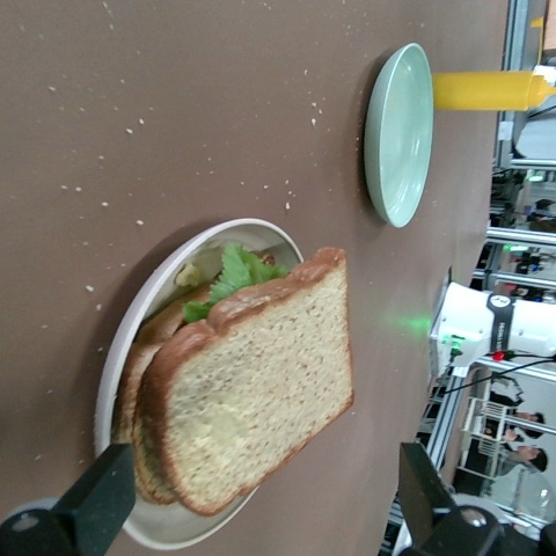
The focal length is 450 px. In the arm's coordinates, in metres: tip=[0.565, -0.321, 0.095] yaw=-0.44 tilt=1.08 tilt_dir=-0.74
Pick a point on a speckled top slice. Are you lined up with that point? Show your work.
Speckled top slice: at (257, 382)
Going straight down, the gripper lands at: (107, 389)
Gap right in the picture ≈ 0.065 m
Gap up in the picture ≈ -0.023 m
Picture right, in the arm's axes = (cos(yaw), sin(yaw)) = (cos(-0.44), sin(-0.44)) = (0.905, -0.426)
Picture up, in the arm's axes = (-sin(yaw), cos(yaw)) = (0.426, 0.905)
Move = gap right × picture right + gap up × picture up = 0.065 × (0.905, -0.426) + (-0.023) × (0.426, 0.905) = (0.049, -0.049) m
New position = tip + move = (0.565, -0.321) + (0.049, -0.049) = (0.614, -0.370) m
Distance to move = √(0.049² + (-0.049)²) = 0.069 m
Lined up (within 0.02 m)? 0.069 ≥ 0.02, so no
